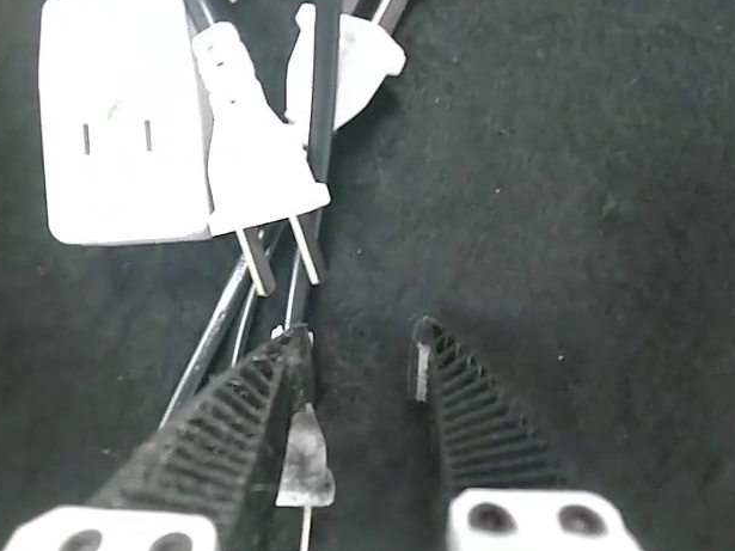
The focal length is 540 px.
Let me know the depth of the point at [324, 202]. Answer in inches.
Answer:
About 4.3 in
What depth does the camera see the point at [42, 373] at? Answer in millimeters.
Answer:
About 125 mm
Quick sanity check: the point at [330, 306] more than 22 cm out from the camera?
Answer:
Nope
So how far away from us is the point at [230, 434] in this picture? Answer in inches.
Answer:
About 3.7 in
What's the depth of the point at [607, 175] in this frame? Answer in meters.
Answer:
About 0.133 m
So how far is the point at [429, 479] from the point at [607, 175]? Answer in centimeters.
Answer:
About 8.6 cm
